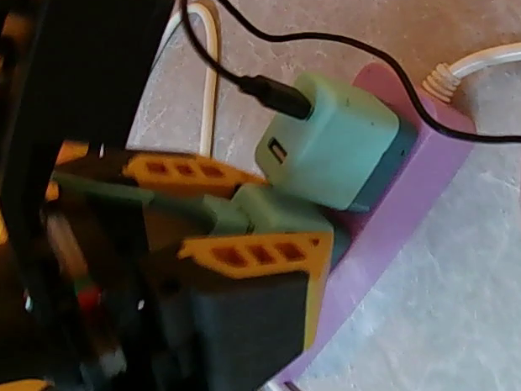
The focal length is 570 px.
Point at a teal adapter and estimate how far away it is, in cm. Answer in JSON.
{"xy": [336, 159], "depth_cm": 19.2}
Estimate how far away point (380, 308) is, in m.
0.238
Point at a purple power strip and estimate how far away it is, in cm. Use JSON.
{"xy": [381, 230], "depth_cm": 21.8}
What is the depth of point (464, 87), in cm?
23.5
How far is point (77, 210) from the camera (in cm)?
16.1
